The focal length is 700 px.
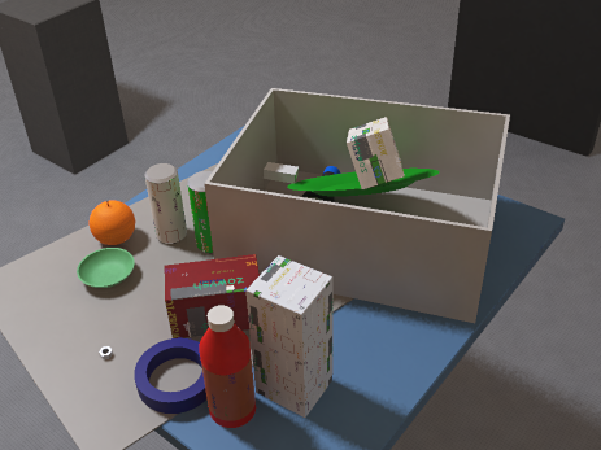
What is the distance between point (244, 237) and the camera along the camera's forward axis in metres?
1.055

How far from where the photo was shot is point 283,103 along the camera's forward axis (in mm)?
1238

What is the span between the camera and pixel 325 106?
1.218 metres

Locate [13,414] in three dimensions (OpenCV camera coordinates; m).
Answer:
(-0.745, 0.494, 1.785)

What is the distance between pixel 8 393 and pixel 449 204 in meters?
1.297

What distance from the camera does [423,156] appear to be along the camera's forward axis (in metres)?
1.222

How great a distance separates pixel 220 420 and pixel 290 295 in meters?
0.206

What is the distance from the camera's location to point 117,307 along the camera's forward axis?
41.55 inches

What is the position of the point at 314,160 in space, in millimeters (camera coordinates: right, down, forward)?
(26, -120, 1295)

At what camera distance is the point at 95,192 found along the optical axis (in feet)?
8.332

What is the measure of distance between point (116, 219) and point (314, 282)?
445mm

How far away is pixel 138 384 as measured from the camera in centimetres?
91.3

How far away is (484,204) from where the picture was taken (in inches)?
48.41

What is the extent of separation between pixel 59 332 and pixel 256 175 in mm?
423

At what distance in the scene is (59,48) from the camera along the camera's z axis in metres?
2.355

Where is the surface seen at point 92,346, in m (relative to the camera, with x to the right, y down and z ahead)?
(-0.299, 0.176, 0.996)

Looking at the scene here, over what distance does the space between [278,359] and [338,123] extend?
0.513 m

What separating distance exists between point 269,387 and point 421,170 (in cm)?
46.0
